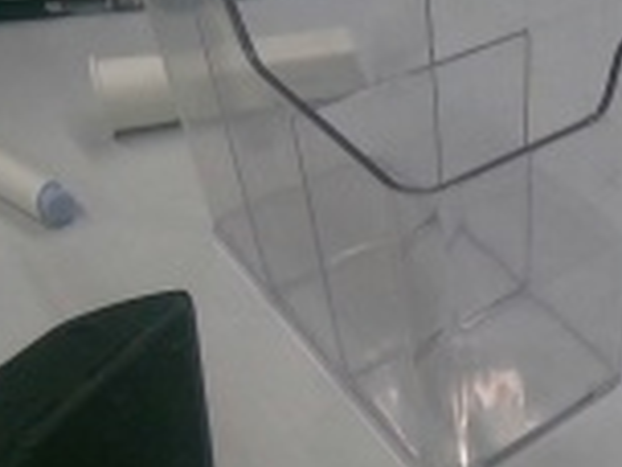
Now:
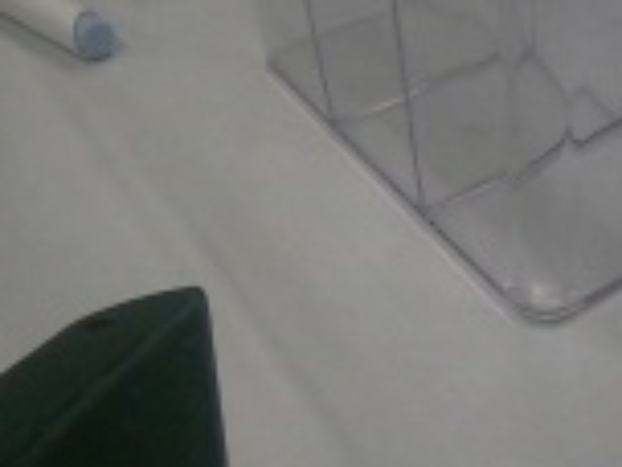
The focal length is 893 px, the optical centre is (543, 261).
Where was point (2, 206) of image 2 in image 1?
out of view
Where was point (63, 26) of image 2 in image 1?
[28, 197]
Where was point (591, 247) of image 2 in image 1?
[488, 422]
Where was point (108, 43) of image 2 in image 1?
[69, 211]
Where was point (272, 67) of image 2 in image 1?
[218, 231]
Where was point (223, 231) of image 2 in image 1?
hidden
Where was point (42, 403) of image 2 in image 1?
on the gripper
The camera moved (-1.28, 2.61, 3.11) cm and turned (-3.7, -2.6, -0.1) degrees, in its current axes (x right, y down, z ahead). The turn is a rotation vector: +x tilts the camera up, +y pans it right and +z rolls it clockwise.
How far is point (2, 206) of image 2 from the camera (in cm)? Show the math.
Match in image 1: out of view, so can't triangulate
Estimated depth: about 20.0 cm
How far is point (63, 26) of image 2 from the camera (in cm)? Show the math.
Match in image 1: (28, 197)
Lens distortion: small
Without the rotation = (28, 197) rotated by (3.7, 2.6, 0.1) degrees = (78, 140)
Disparity in y = 140 - 26 = 114 px
Pixels from centre = 140 - 261 = -121 px
Depth = (focal length * move down - pixels from centre * move ahead) / disparity = (893 * 2.61 - (-121) * 3.11) / 114 = (2330.73 - (-376.31)) / 114 = 2707.04 / 114 = 23.7 cm
